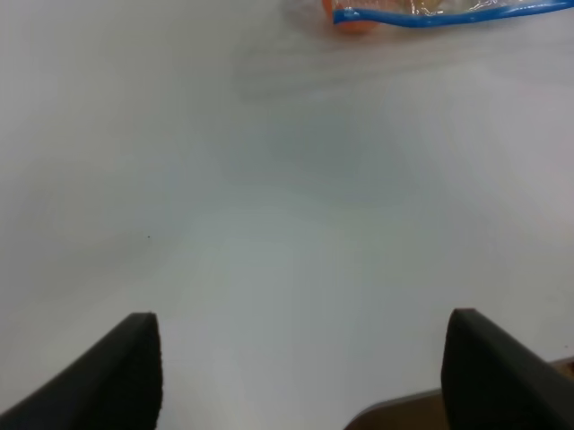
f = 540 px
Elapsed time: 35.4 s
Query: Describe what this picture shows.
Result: A view down onto a mostly bare, pale grey-white surface, with two dark gripper fingertips at the bottom and a partly visible clear item with a blue edge and something orange at the top.
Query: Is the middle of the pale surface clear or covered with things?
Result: The middle of the pale surface is clear, apart from a tiny dark speck.
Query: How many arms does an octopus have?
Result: An octopus has eight arms.
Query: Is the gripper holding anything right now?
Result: No, there is nothing between the two dark gripper fingers.
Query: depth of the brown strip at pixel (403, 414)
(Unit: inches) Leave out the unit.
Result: 13.5
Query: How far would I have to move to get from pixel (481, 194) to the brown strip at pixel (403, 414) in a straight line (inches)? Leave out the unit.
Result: 7.6
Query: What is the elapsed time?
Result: The elapsed time is 35.4 s.
